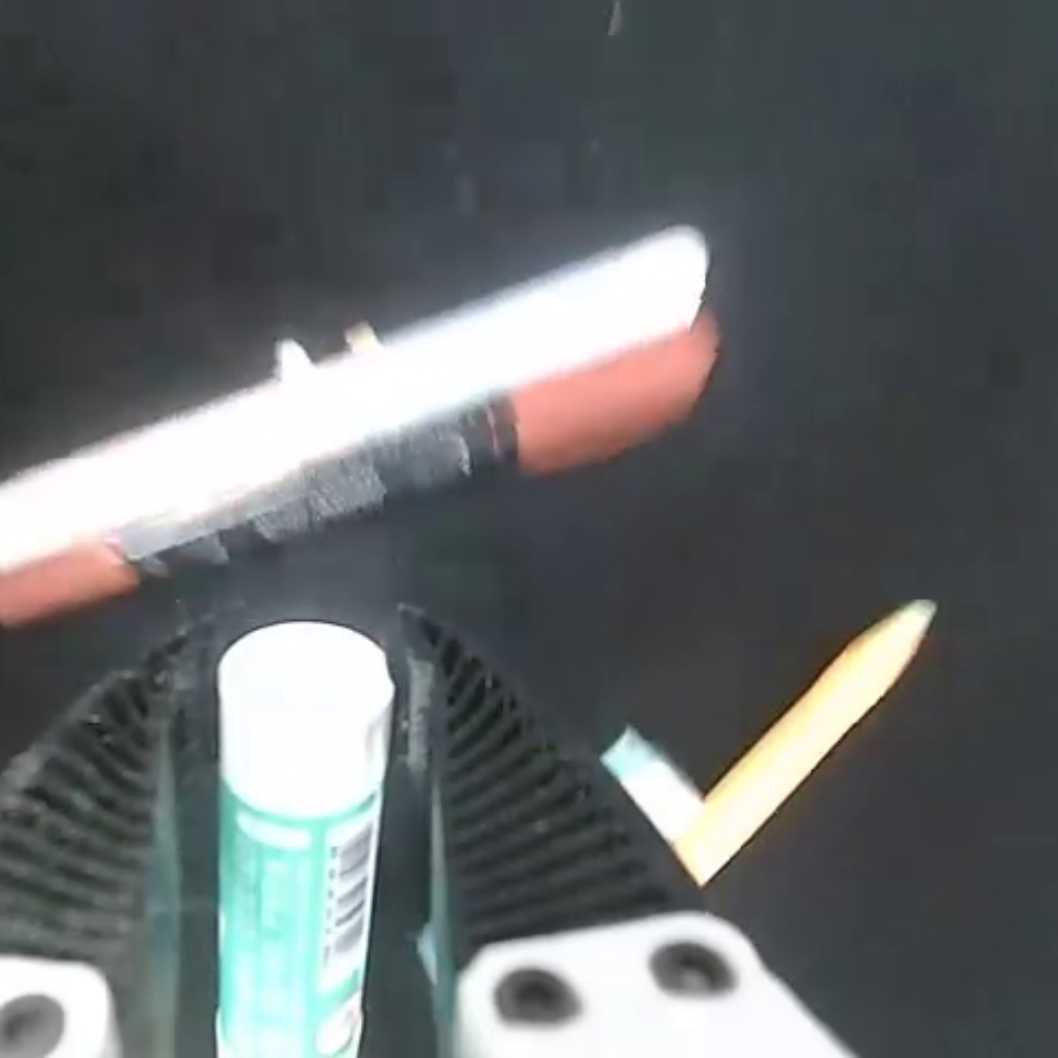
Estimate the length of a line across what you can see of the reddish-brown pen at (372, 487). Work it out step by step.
True size ~ 14.0 cm
Endpoints: (0, 621), (710, 366)
Size in the image = sqrt((710 - 0)**2 + (621 - 366)**2) = 754 px
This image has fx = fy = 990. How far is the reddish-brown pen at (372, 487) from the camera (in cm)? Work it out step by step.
Depth = focal length * true size / size in the image = 990 * 14.0 / 754 = 18.4 cm
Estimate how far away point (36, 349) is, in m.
0.176
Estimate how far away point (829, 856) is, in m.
0.212
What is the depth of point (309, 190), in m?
0.177
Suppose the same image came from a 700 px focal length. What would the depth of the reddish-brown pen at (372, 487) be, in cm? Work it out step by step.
Depth = focal length * true size / size in the image = 700 * 14.0 / 754 = 13.0 cm
